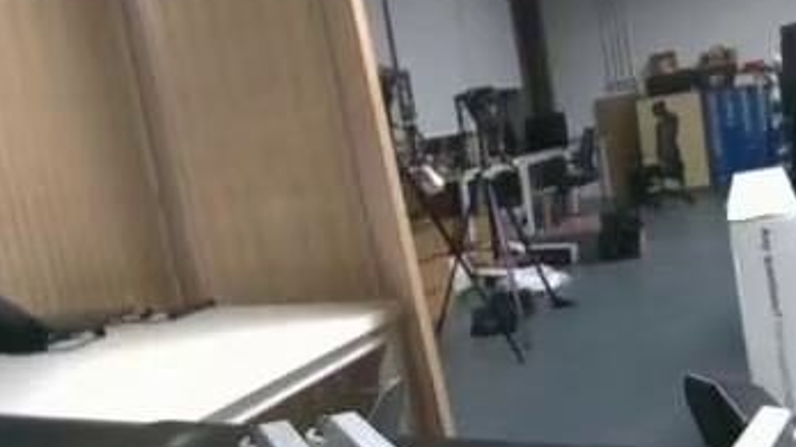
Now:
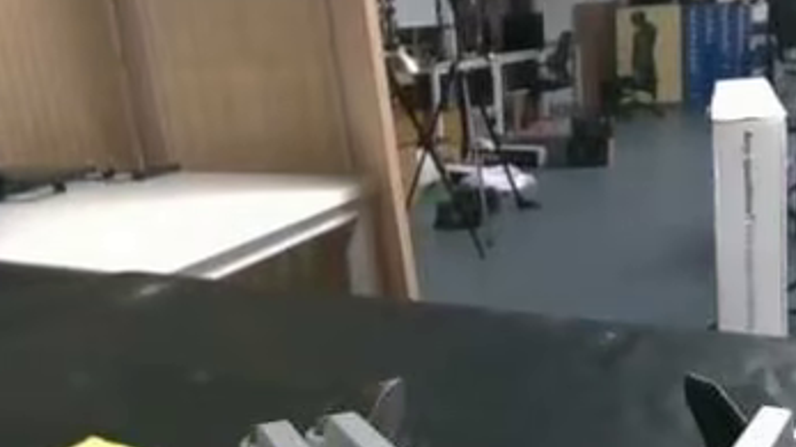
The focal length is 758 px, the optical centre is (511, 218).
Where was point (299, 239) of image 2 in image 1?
[328, 370]
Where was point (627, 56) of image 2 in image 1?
[651, 145]
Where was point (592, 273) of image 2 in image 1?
[634, 371]
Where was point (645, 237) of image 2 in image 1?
[685, 328]
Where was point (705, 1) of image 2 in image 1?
[723, 85]
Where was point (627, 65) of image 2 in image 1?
[652, 154]
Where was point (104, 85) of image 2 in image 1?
[143, 226]
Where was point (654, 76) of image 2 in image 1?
[680, 163]
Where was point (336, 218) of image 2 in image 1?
[364, 345]
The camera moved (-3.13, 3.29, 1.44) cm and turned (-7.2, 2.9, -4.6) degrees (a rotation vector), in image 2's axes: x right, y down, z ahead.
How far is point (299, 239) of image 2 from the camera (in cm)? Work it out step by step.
Match in image 1: (328, 370)
Lens distortion: small
Corrected for the turn = (328, 370) rotated by (7.2, -2.9, 4.6) degrees = (282, 258)
Parallax in y = 258 − 239 = 19 px
Pixels from centre = 258 − 218 = 40 px
Depth = (focal length × move down − pixels from centre × move ahead) ÷ parallax = (758 × 3.29 − 40 × 1.44) ÷ 19 = (2493.82 − 57.6) ÷ 19 = 2436.22 ÷ 19 = 128.2 cm
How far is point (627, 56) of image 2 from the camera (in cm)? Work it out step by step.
Match in image 1: (651, 145)
Lens distortion: small
Corrected for the turn = (651, 145) rotated by (7.2, -2.9, 4.6) degrees = (623, 58)
Parallax in x = 623 − 627 = -4 px, too small to triangulate
Depth ≈ 744.0 cm
